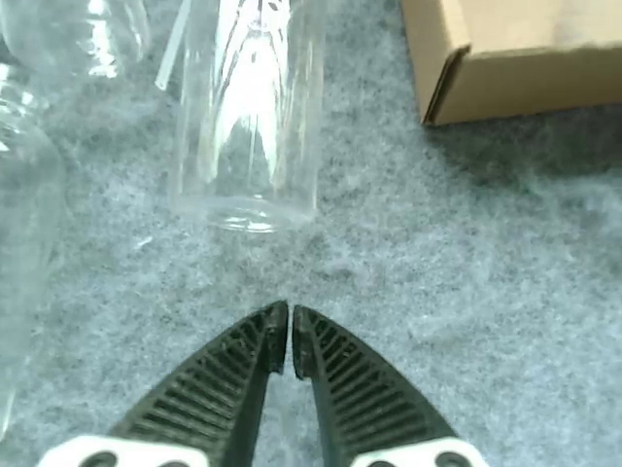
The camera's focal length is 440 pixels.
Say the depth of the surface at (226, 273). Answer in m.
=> 0.146
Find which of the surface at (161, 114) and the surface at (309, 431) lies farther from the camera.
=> surface at (161, 114)
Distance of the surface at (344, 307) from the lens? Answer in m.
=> 0.142
